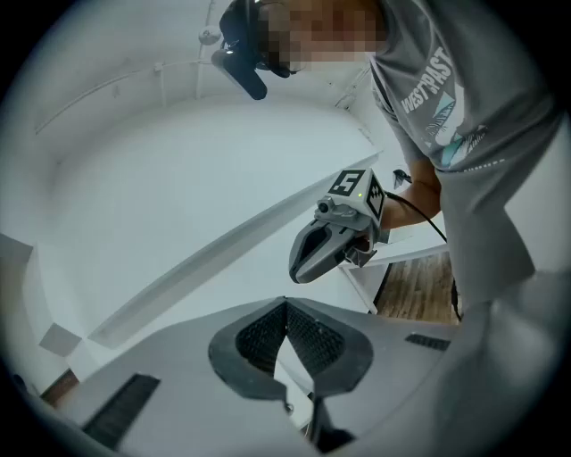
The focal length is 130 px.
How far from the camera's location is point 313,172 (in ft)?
3.682

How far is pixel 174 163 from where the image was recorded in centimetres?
63.9

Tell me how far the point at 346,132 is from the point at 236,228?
2.105 m

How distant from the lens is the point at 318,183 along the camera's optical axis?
1223mm

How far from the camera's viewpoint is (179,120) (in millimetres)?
705

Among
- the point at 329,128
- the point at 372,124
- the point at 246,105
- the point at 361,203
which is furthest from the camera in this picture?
the point at 372,124

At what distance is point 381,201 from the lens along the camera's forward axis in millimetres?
186

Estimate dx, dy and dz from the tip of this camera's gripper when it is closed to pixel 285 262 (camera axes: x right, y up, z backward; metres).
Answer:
(-0.007, -0.209, -0.889)

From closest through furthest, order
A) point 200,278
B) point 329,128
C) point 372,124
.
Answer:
point 200,278
point 329,128
point 372,124

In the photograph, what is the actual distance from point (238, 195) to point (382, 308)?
5.382ft

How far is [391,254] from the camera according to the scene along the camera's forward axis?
73.8cm

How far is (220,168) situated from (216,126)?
17.01 inches

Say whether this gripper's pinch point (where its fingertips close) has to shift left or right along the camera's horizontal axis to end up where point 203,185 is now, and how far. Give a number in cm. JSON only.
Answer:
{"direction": "left", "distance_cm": 48.1}

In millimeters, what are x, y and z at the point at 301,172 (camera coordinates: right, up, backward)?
(126, 457, -1055)

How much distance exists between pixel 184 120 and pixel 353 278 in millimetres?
1919

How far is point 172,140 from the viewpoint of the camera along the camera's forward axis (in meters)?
0.653

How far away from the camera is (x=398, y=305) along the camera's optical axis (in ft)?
3.199

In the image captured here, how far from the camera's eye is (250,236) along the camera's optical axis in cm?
93.8

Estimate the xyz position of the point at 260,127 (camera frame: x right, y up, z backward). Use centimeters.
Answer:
(-21.6, 88.1, -100.2)

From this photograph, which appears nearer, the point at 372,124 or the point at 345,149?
the point at 345,149

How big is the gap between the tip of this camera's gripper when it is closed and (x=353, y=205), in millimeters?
144

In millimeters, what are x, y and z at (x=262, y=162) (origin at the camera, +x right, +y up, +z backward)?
(-167, 481, -911)

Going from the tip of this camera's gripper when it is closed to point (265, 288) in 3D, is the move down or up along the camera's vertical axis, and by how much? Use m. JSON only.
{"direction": "down", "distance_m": 0.366}

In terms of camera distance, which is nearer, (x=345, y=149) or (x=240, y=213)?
(x=240, y=213)

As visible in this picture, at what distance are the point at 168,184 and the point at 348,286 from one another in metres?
1.529

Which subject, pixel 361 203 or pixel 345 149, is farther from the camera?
pixel 345 149

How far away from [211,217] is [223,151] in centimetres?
48.4
